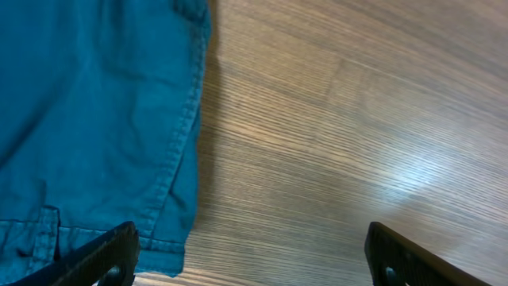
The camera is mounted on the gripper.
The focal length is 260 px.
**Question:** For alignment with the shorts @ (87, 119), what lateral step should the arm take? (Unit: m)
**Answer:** 0.098 metres left.

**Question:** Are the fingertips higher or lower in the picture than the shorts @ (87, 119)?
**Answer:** Lower.

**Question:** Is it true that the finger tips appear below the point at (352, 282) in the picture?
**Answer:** No.

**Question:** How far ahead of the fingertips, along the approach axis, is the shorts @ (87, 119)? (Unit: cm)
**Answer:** Approx. 7.1 centimetres.

